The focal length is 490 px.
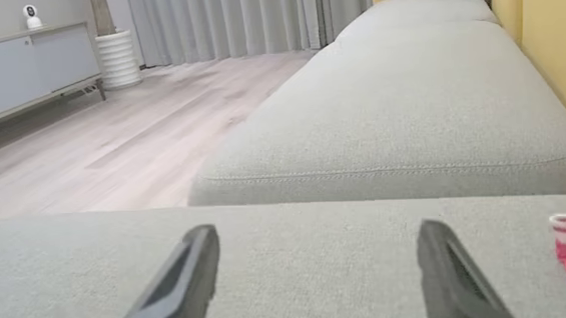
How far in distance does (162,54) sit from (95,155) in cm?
235.3

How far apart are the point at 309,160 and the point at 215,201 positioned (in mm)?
144

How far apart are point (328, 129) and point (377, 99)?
0.392 feet

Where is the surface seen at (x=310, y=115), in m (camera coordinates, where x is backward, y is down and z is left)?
(-0.792, -0.069, -0.044)

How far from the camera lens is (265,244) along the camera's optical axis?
0.40m

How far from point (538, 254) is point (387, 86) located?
586 mm

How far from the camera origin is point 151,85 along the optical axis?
3.56 meters

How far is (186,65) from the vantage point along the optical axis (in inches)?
167.13

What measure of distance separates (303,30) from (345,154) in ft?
11.20

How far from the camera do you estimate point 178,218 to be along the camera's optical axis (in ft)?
1.67

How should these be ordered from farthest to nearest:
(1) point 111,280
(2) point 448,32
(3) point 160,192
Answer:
1. (3) point 160,192
2. (2) point 448,32
3. (1) point 111,280

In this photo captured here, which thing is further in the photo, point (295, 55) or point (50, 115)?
point (295, 55)

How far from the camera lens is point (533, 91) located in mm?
766

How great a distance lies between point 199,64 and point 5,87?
1.72 m

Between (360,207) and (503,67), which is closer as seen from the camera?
(360,207)

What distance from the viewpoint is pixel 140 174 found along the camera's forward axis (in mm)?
1830

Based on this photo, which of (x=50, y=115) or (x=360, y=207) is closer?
(x=360, y=207)

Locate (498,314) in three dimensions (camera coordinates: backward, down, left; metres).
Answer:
(-0.079, 0.026, -0.036)

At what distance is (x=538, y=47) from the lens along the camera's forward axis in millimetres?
1122

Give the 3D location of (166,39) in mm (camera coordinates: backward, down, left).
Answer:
(-4278, -994, 966)

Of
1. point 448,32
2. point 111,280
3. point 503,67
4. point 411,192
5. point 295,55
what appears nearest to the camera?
point 111,280

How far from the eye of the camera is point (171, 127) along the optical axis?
2.38 meters

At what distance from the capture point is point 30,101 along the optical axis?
2.74 metres
